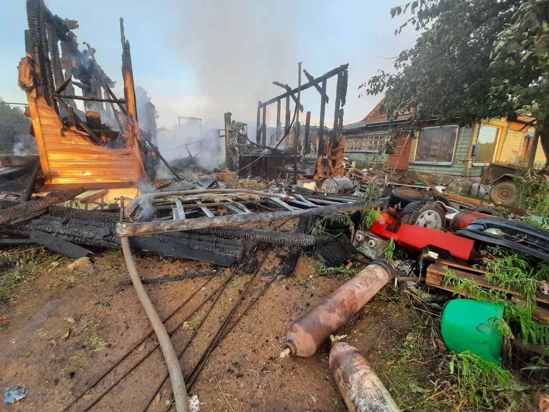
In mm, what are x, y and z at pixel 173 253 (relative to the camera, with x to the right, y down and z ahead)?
(-1603, 755, 3560)

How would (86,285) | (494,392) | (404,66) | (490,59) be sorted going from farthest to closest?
(404,66) → (490,59) → (86,285) → (494,392)

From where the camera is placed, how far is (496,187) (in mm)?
8282

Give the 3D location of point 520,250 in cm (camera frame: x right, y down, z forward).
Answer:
(258, 47, 241)

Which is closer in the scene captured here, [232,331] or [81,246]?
[232,331]

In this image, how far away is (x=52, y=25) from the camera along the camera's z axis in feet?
18.6

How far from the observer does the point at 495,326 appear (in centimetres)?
192

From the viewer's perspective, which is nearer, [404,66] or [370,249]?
[370,249]

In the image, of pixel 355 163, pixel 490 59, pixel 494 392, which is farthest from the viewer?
pixel 355 163

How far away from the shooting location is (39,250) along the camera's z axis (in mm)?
3642

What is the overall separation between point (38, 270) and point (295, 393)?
12.9ft

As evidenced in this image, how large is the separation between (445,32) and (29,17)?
803cm

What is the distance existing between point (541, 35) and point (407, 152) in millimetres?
10141

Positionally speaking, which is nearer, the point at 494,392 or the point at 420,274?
the point at 494,392

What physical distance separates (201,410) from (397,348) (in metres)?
1.85

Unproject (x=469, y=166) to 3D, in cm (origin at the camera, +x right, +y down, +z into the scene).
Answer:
(875, -178, 1020)

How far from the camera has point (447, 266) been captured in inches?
106

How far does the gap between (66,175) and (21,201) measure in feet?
2.84

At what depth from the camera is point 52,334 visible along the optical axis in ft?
7.38

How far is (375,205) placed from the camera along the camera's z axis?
4057mm

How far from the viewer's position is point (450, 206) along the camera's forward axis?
5.40 meters

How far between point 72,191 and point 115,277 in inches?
106

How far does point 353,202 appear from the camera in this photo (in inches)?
153
